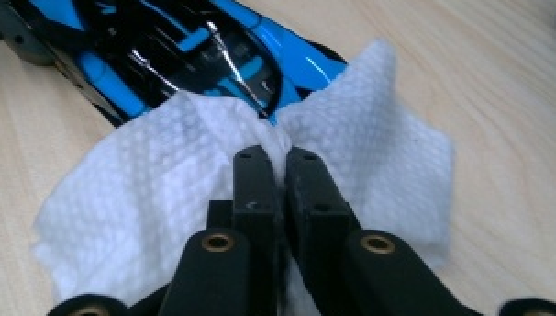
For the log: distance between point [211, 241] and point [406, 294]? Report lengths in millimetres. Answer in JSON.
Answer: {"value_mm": 31}
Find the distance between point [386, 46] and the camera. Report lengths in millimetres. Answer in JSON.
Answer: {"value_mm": 142}
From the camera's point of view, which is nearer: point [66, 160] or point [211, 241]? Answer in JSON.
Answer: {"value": "point [211, 241]"}
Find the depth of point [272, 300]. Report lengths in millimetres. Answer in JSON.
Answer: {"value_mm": 75}
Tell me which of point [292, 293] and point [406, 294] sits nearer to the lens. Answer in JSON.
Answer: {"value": "point [406, 294]"}
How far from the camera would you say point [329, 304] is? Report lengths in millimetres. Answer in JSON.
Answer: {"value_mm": 75}
